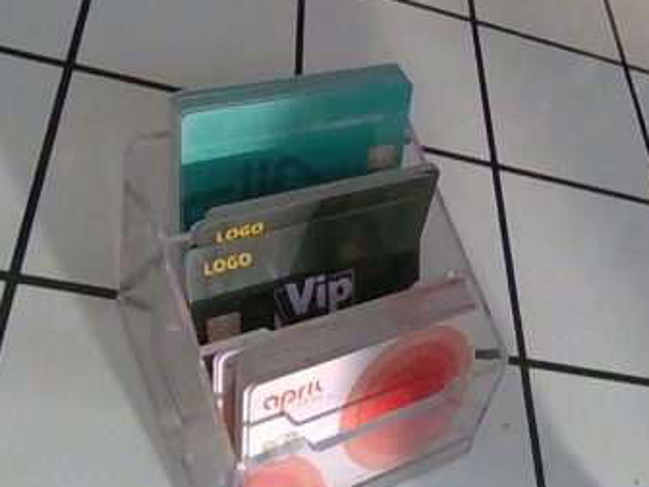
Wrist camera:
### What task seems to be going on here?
Sorting or organizing cards

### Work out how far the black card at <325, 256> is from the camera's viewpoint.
Somewhere near 24.4 centimetres.

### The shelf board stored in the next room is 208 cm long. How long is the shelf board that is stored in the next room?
208 cm

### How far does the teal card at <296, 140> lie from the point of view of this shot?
24.6 centimetres, roughly.

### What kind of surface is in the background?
White tiles with dark grout lines

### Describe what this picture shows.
A clear, tiered plastic holder with stacks of teal, dark and red-and-white cards stands on a white tiled surface with dark lines.

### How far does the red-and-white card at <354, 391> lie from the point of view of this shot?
About 23.4 centimetres from the camera.

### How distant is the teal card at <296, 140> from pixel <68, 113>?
approx 10.8 centimetres

